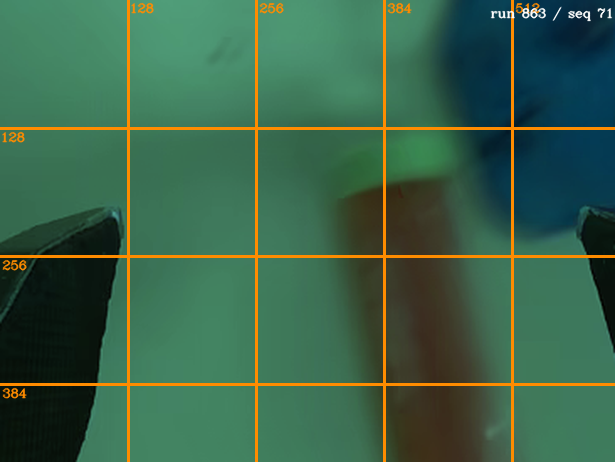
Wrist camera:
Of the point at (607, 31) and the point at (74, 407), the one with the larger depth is the point at (607, 31).
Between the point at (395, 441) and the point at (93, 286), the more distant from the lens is the point at (395, 441).
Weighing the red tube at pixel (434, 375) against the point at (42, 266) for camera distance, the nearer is the point at (42, 266).
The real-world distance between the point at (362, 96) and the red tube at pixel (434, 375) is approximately 8.4 centimetres.
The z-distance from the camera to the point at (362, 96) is 19.9 centimetres.
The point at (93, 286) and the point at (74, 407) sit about 1.6 centimetres from each other.
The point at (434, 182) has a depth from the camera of 17.7 centimetres.
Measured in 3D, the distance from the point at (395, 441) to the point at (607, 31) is 11.8 centimetres.
